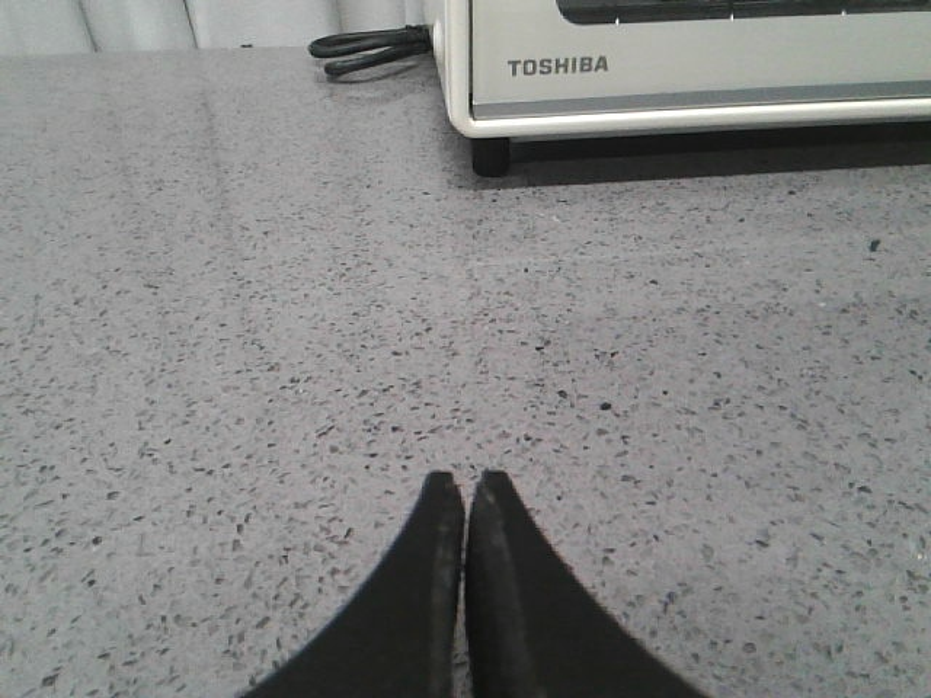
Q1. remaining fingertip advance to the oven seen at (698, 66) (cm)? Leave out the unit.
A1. 20.0

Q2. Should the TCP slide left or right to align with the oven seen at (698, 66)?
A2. right

